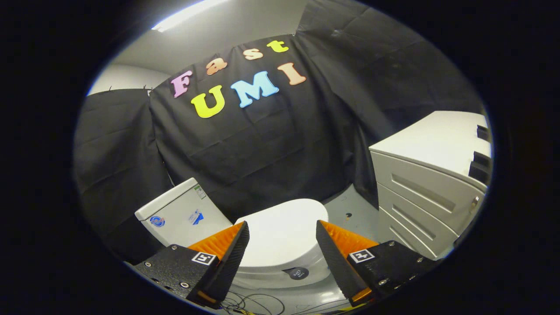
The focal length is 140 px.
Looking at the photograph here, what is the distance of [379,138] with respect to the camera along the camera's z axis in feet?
2.458

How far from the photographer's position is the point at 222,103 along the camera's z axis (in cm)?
108.1

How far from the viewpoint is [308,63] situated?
3.468 ft

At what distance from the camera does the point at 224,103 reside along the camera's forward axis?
1.082 meters

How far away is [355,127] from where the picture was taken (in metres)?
0.986

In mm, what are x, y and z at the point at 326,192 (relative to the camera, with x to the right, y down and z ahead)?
(365, 293, 1203)

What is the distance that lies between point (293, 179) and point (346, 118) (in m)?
0.731

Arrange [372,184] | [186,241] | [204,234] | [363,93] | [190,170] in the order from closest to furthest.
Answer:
[186,241] < [204,234] < [363,93] < [372,184] < [190,170]

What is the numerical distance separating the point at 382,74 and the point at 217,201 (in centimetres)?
159.8

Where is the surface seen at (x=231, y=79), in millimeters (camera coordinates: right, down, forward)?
(-505, -915, 1074)

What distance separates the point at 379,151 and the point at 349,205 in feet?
2.655

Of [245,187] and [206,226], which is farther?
[245,187]

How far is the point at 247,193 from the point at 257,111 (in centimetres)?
78.5

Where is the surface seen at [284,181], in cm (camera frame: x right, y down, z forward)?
(-0.1, 17.2, 115.5)

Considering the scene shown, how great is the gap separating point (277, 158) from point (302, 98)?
0.630 m

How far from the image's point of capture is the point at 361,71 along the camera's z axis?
0.643 meters

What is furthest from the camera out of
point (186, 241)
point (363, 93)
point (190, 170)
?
point (190, 170)

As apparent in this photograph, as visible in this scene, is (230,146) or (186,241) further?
(230,146)

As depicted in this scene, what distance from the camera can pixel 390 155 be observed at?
215 mm

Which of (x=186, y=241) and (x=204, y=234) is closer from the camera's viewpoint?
(x=186, y=241)

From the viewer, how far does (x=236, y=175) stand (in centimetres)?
111.3

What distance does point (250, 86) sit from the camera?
3.575 ft

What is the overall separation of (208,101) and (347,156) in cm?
137.4
